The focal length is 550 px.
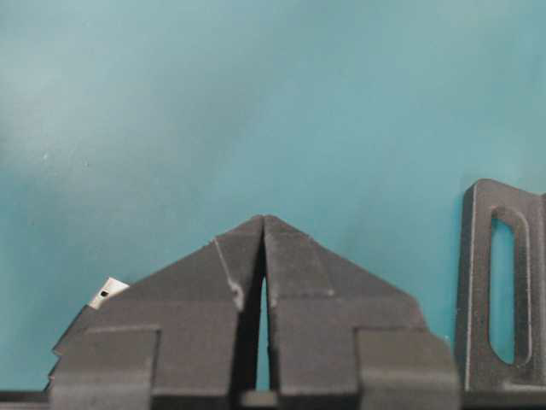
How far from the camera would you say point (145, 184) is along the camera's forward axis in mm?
221

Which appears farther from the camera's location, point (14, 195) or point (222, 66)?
point (222, 66)

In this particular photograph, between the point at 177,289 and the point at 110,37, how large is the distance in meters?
0.199

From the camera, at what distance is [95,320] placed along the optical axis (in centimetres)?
8.4

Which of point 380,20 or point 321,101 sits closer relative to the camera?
point 321,101

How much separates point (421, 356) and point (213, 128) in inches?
7.21

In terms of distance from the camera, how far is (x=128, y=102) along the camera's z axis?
242mm

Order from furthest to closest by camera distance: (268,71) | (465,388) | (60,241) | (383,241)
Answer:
(268,71), (383,241), (60,241), (465,388)

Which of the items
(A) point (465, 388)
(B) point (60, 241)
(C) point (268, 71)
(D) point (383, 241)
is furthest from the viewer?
(C) point (268, 71)

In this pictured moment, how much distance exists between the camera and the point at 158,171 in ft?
0.742

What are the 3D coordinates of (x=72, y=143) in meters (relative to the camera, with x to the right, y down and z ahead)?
(-0.080, -0.028, 0.224)

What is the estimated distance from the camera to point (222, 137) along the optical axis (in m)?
0.243

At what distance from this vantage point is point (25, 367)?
7.7 centimetres

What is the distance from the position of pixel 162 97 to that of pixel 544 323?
18.5 cm

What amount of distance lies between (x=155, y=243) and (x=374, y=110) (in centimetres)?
13.3

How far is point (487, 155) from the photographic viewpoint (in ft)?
0.911

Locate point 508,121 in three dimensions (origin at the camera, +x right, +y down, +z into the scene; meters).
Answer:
(0.127, -0.048, 0.295)

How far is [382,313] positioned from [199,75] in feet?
0.655

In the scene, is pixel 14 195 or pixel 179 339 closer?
pixel 179 339

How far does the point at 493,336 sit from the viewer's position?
0.258ft

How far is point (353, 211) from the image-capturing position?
0.784 feet

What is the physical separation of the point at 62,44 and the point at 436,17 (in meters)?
0.214

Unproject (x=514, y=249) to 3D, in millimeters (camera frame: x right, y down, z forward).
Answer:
(109, 17, 248)
